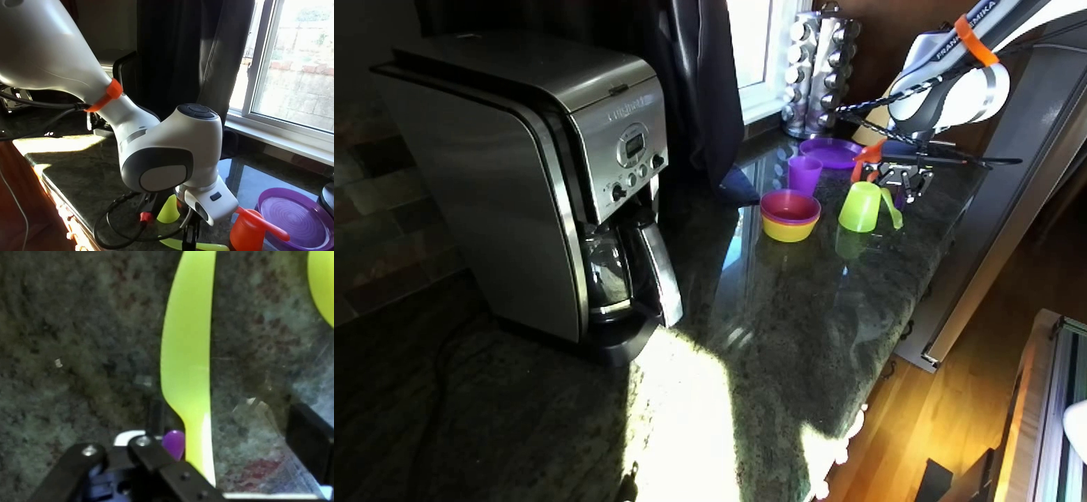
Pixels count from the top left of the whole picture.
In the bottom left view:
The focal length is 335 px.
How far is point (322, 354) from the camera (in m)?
0.153
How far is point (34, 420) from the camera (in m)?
0.167
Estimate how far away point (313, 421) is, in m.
0.142
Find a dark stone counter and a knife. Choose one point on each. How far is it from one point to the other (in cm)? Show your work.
Dark stone counter: pixel (29, 371), depth: about 15.8 cm
Knife: pixel (188, 345), depth: about 15.1 cm
Difference across the image: about 7.5 cm
Depth difference = 15.8 - 15.1 = 0.7 cm
Straight-line distance = sqrt(difference across the image^2 + depth difference^2) = sqrt(7.5^2 + 0.7^2) = 7.5 cm
